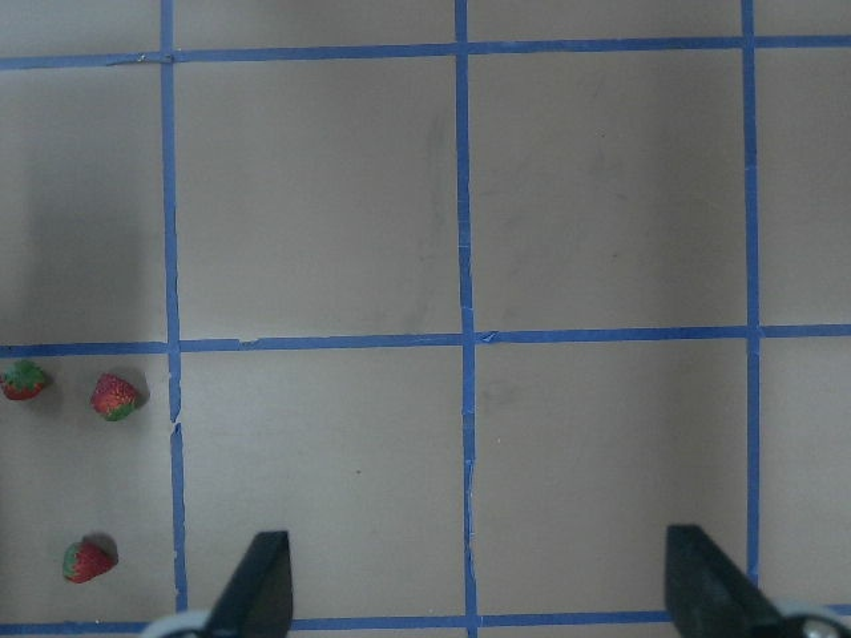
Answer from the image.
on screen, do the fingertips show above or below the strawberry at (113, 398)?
Below

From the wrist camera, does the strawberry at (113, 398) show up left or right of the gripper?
Left

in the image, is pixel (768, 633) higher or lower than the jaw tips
Lower

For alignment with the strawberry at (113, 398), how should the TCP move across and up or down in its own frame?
261 mm left / 36 mm down

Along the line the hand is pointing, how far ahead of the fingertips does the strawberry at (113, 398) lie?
318 mm

